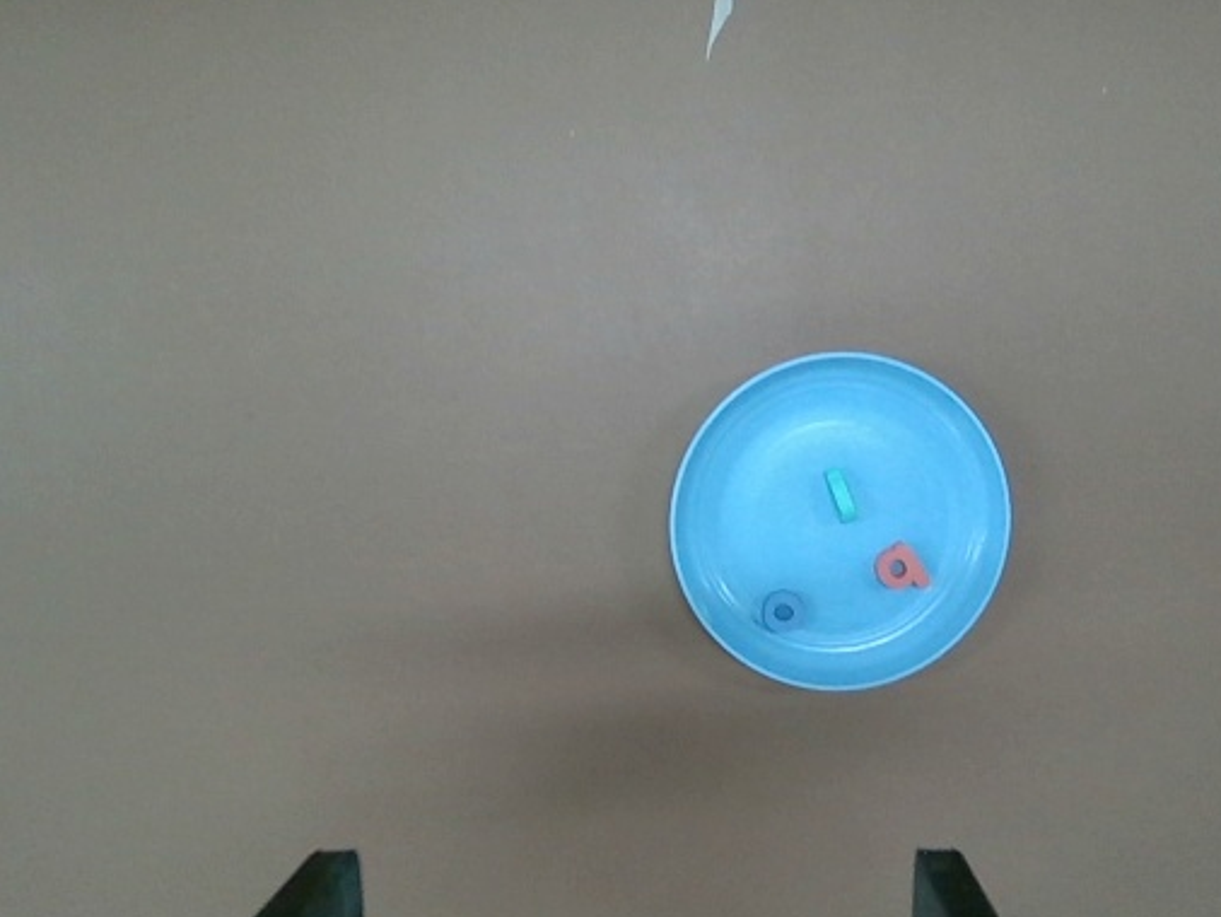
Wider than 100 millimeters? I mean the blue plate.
Yes

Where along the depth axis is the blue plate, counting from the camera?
About 552 millimeters from the camera.

